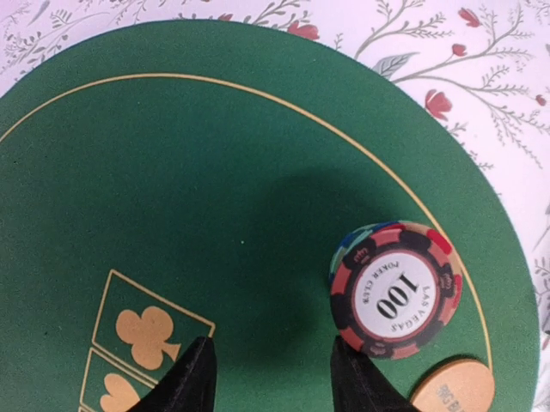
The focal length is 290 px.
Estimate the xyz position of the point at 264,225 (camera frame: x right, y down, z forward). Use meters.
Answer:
(-0.003, 0.009, 0.116)

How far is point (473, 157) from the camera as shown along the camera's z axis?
11.5cm

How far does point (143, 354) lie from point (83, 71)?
6.12 inches

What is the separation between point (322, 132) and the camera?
11.9 cm

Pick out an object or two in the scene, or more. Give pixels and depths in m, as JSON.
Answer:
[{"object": "green round mat", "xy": [172, 171], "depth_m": 0.122}, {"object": "orange button", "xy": [456, 388], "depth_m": 0.097}]

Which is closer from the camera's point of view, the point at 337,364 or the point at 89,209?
the point at 337,364

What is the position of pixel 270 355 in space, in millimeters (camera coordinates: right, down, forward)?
(-1, 63, 110)

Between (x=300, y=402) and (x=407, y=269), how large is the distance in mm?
79

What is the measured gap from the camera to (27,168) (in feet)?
0.426

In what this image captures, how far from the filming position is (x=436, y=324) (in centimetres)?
7.3

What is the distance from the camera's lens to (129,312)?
0.381 ft

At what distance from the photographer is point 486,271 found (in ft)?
0.349

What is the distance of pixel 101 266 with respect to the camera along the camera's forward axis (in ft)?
0.392

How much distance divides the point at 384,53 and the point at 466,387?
165mm

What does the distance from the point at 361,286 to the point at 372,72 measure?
9.6 centimetres

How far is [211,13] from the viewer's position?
0.133 metres

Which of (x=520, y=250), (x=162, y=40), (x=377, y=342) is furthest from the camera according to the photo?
(x=162, y=40)
